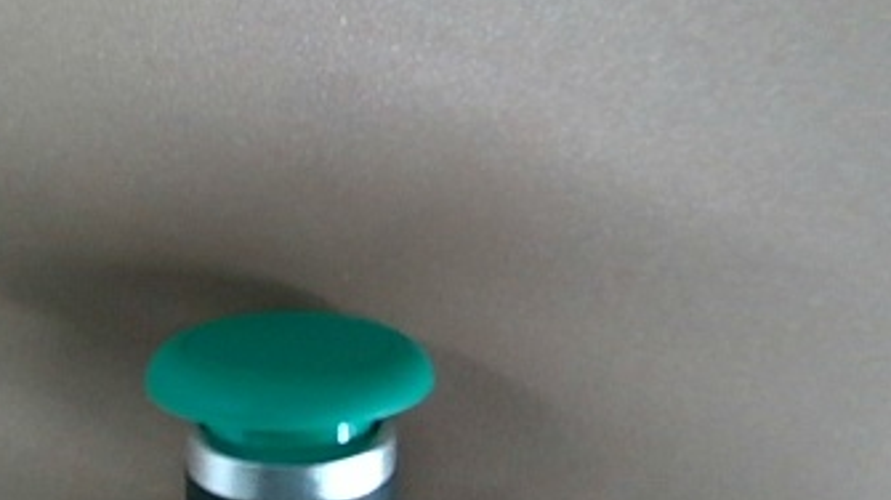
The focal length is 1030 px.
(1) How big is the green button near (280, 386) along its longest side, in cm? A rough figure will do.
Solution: 4 cm
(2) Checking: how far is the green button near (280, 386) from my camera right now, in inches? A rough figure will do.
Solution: 5 in
